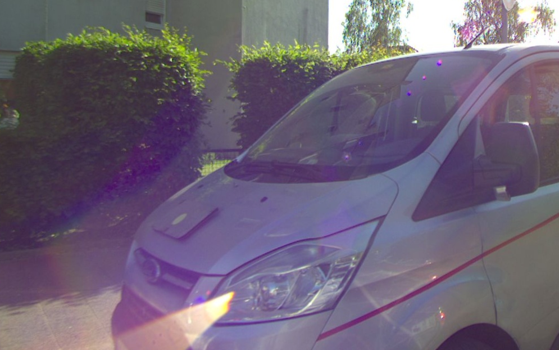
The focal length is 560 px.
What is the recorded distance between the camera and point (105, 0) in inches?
581

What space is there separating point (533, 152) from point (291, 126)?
149 cm

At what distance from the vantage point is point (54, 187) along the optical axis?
247 inches

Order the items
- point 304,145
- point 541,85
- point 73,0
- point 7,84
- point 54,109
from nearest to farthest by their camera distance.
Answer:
point 541,85
point 304,145
point 54,109
point 7,84
point 73,0

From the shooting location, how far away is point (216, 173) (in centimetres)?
335

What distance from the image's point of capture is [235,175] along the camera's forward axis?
10.1 ft

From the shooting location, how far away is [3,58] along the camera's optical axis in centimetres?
1025

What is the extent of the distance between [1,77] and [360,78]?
28.0ft

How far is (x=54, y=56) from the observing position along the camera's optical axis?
7341mm

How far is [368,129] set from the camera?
276 cm

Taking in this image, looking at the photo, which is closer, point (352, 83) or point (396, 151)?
point (396, 151)

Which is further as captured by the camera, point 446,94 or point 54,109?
point 54,109

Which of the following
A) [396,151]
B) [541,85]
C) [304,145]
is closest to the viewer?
[396,151]

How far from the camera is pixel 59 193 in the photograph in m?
6.30

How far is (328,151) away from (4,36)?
9.06m

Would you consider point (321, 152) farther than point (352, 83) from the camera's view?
No

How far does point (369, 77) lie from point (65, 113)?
14.2 ft

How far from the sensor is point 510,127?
2.12 metres

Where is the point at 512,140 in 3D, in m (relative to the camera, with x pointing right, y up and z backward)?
(0.93, 0.13, -2.12)

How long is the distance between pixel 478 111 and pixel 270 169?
1.07 m

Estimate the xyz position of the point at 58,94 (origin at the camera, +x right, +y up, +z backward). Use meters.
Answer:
(-2.59, 0.95, -7.13)

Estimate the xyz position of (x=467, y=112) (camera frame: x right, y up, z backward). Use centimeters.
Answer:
(81, 26, -232)

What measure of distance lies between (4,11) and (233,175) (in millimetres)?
8720
